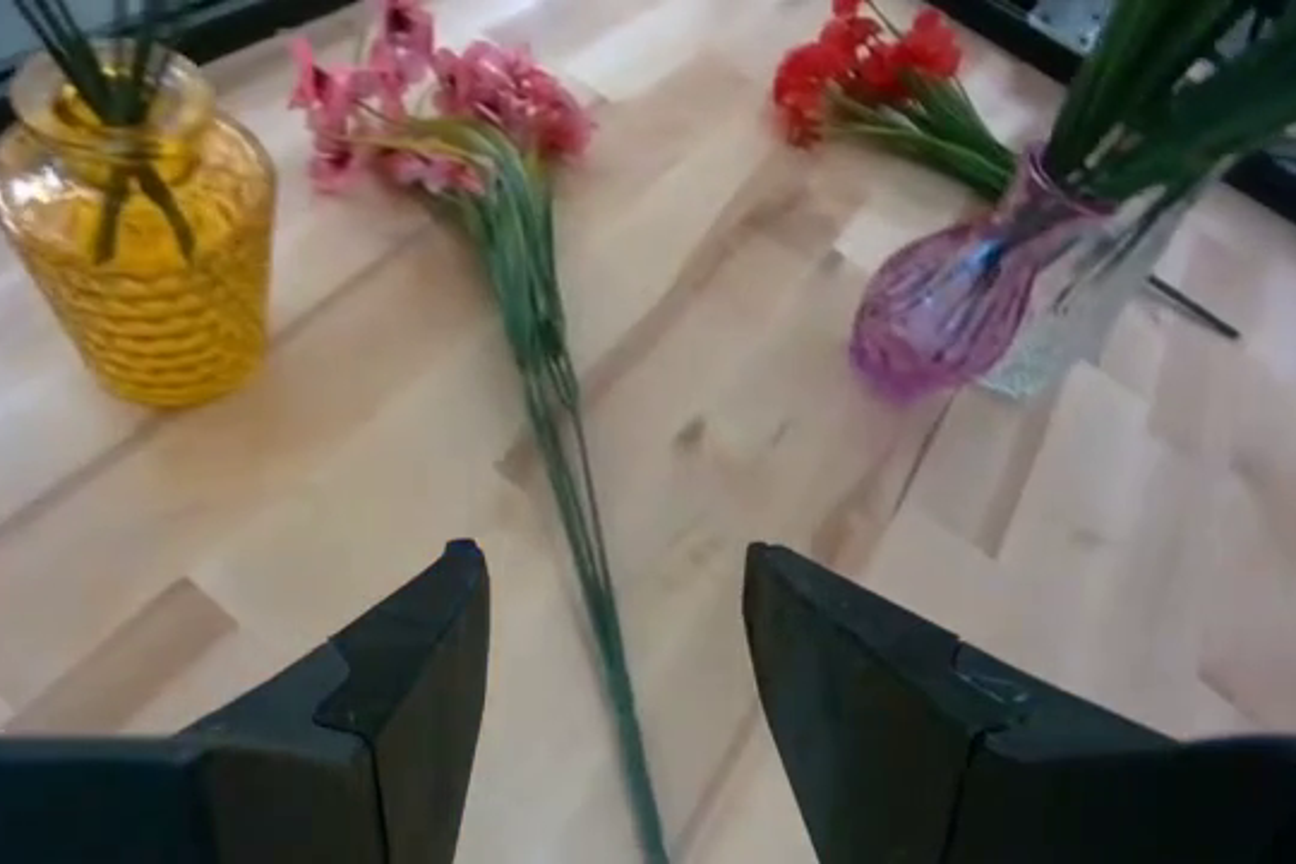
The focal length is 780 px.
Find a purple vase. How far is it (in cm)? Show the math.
Location: (951, 289)
Edge pixels: (877, 388), (1050, 179)
Apparent size = √((1050 − 877)² + (388 − 179)²) = 271 px
Real size ≈ 10.4 cm
Distance from the camera = focal length × real size ÷ apparent size = 780 × 10.4 ÷ 271 = 29.9 cm
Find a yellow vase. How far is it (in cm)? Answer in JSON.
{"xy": [135, 207], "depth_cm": 20.2}
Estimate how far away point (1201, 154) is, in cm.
23.3
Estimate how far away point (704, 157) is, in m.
0.407
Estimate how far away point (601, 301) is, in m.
0.335
